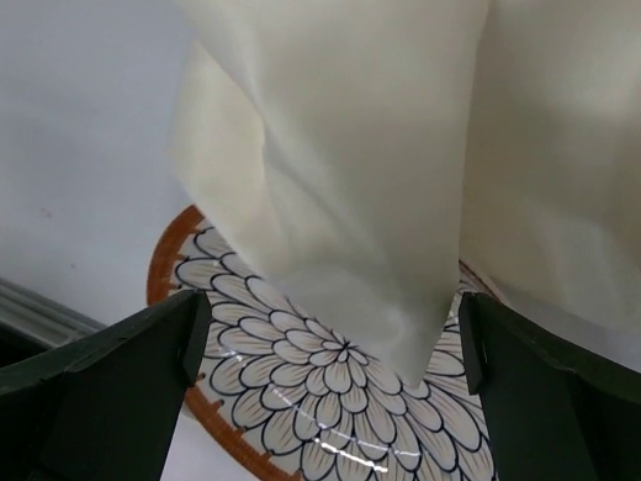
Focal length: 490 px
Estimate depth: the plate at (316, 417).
28.4 centimeters
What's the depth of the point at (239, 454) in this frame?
29.0 centimeters
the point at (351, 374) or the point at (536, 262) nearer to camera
The point at (536, 262)
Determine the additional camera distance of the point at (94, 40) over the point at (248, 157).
6.4 centimeters
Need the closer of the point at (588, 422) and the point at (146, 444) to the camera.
The point at (588, 422)
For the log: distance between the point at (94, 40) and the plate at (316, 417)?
23.2 centimeters
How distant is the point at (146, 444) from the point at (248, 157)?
10.0 centimeters
